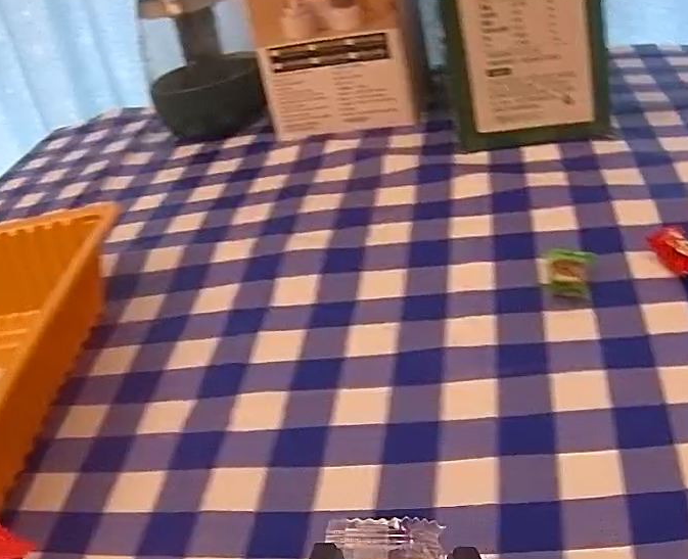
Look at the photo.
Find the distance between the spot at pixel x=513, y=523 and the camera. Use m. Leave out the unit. 0.308
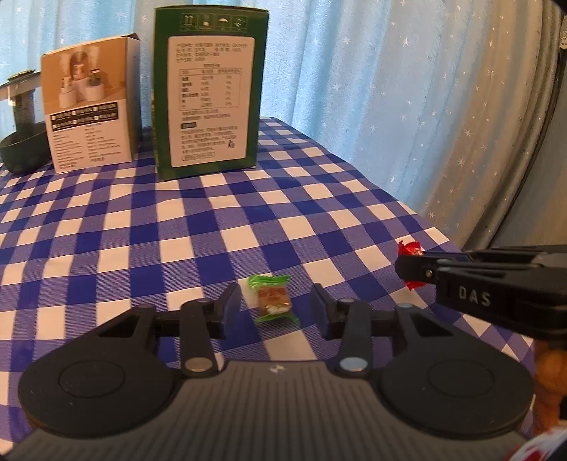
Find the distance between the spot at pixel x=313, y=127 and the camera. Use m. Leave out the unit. 0.678
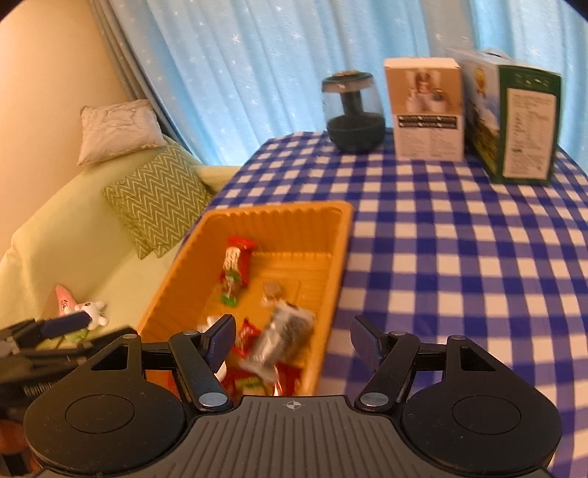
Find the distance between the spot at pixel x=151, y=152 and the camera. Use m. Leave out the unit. 1.098
